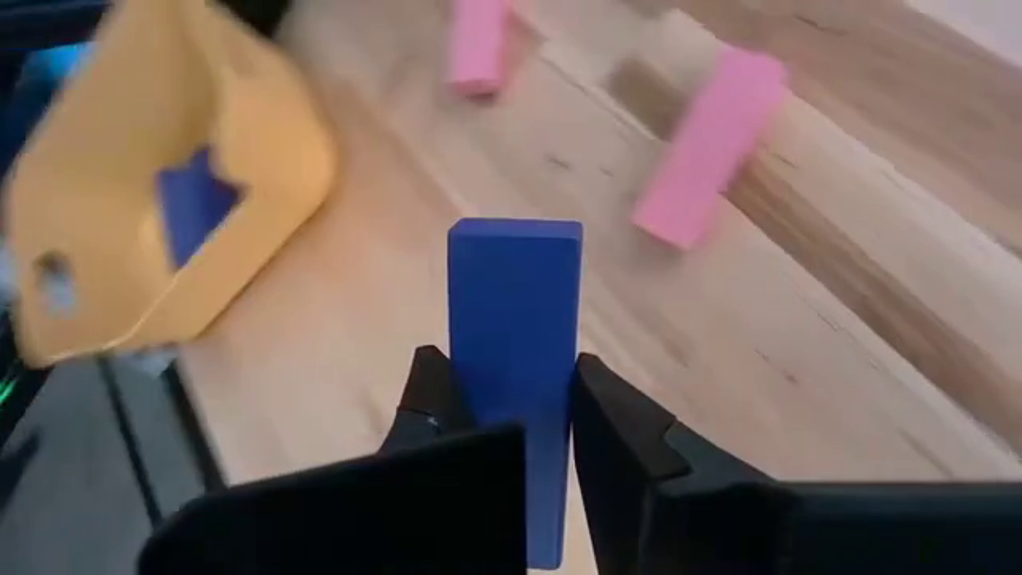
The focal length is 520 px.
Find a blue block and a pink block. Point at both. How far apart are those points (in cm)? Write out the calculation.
Blue block: at (513, 256), depth ~ 9.4 cm
Pink block: at (736, 103), depth ~ 19.4 cm
Difference across the image ~ 10.4 cm
Depth difference = 19.4 - 9.4 = 10.0 cm
Total distance = sqrt(difference across the image**2 + depth difference**2) = sqrt(10.4**2 + 10.0**2) = 14.4 cm
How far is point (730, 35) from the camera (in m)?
0.21
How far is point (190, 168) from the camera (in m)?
0.34
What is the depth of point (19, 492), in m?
2.26
